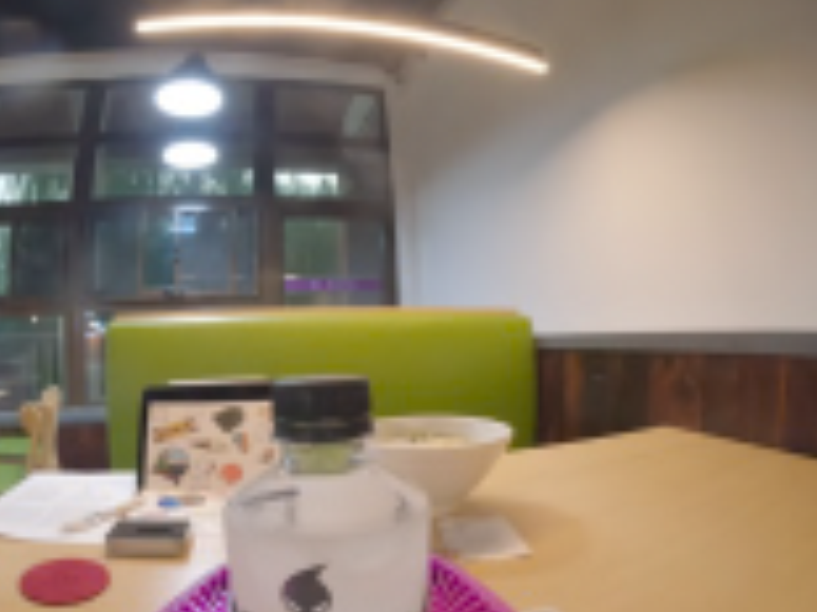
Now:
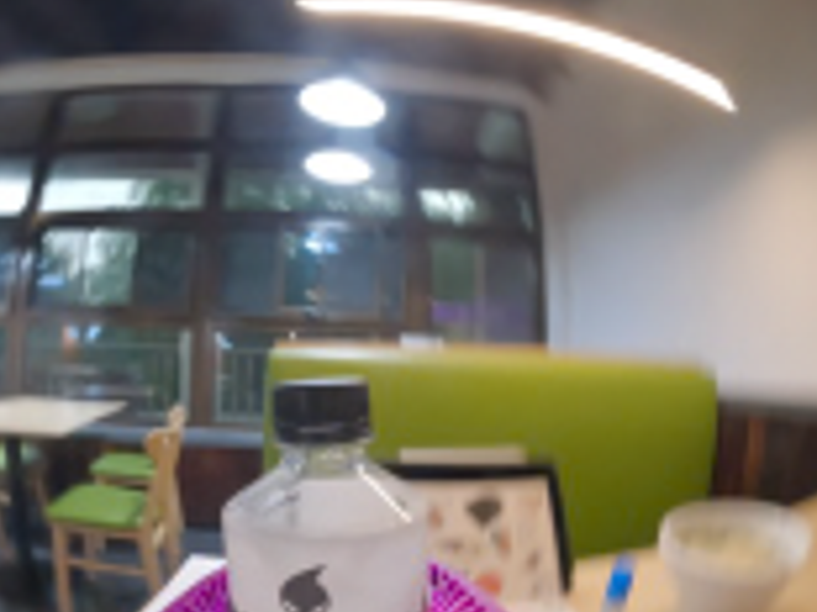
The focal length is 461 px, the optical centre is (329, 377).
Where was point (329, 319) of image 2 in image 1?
[187, 297]
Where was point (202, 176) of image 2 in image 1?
[73, 169]
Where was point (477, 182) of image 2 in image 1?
[340, 161]
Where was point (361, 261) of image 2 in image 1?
[214, 240]
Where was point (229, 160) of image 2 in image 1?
[97, 152]
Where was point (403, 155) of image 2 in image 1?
[263, 140]
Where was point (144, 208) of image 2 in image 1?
[22, 202]
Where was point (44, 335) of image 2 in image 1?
out of view
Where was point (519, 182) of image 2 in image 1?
[376, 159]
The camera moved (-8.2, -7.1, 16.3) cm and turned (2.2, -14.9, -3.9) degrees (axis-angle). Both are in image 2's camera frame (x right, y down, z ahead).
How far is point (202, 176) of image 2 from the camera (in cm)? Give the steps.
Same point in image 1: (73, 169)
Lens distortion: too large to triangulate
Estimated depth ≈ 261.7 cm
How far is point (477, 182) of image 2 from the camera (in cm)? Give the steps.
Same point in image 1: (340, 161)
Lens distortion: too large to triangulate
Estimated depth ≈ 268.4 cm
